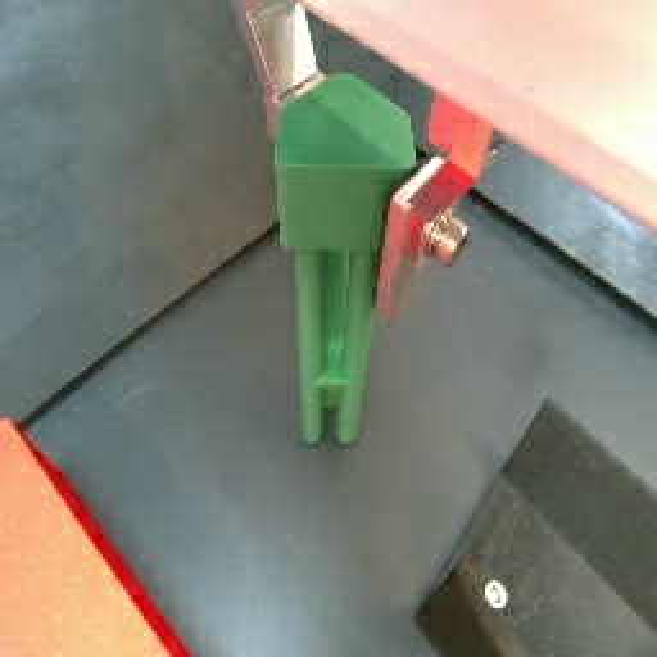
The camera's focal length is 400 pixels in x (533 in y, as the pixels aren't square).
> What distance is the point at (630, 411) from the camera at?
24.9 cm.
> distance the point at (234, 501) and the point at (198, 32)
23.7 cm.
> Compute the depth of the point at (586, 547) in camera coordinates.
20.1 cm.
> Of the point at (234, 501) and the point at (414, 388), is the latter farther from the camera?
Yes.
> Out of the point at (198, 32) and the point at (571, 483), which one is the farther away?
The point at (198, 32).
